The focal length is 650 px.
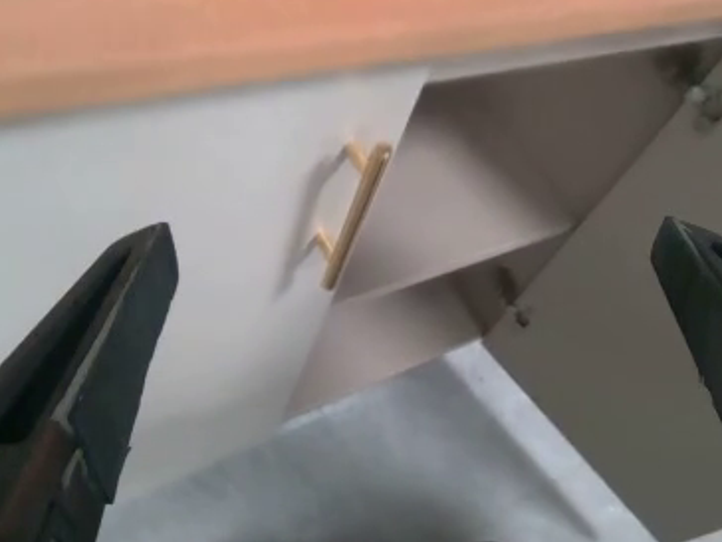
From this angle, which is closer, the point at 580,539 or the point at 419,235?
the point at 419,235

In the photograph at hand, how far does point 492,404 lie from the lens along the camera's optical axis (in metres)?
1.09

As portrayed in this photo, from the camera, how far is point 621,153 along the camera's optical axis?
0.72m

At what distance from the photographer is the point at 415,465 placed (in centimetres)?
99.5

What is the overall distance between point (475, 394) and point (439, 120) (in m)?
0.48

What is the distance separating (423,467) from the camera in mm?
997

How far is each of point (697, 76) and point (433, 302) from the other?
49.7cm

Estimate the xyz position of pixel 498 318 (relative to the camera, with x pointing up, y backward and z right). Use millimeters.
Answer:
(-71, -972, 207)

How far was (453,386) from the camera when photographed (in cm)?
108.2

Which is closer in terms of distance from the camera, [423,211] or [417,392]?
[423,211]

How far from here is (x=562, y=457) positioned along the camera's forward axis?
1076 mm

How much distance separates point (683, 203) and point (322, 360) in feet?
1.60

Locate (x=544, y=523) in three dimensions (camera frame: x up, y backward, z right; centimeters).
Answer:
(-39.6, -101.1, 28.9)

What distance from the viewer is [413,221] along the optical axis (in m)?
0.73

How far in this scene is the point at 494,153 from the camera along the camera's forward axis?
2.718 feet

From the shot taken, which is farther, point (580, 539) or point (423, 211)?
point (580, 539)

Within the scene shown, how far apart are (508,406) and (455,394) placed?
97 mm

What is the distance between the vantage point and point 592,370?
2.840 ft

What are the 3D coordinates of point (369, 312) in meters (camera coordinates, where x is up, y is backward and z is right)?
(-0.060, -0.949, 0.013)

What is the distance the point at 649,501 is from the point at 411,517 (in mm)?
333

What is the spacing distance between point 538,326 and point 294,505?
1.402 ft
